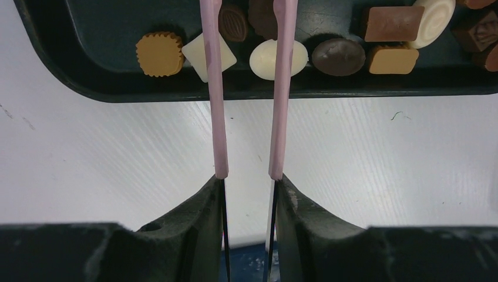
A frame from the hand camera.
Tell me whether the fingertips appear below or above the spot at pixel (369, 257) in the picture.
Above
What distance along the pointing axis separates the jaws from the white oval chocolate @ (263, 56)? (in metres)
0.069 m
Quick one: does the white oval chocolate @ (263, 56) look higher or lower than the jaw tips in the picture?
Higher
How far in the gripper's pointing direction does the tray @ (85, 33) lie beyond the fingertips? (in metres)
0.082 m
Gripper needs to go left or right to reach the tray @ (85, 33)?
Left
